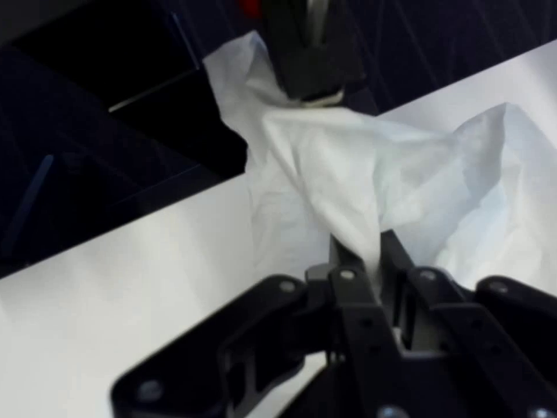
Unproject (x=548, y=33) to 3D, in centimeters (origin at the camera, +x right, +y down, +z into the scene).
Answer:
(59.0, -38.3, 92.6)

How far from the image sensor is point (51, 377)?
8.60 inches

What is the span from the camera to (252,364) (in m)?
0.105

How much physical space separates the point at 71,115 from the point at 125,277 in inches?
38.09

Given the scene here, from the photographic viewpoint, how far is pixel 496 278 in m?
0.123

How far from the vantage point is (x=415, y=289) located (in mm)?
121

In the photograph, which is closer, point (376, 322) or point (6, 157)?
point (376, 322)

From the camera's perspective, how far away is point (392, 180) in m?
0.169

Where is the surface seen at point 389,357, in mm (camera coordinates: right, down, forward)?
(23, 30, 86)

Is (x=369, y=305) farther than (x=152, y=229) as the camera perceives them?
No

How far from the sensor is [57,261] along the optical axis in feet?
0.722

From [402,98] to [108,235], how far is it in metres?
0.859

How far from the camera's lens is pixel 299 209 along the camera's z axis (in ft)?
0.628

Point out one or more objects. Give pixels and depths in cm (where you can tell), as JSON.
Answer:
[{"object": "white table", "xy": [141, 291], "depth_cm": 21.8}, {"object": "wipe", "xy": [332, 168]}]

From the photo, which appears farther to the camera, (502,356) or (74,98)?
(74,98)

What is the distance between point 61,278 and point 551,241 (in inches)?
9.31

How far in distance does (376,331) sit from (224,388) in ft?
0.115

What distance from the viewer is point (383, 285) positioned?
0.485 ft
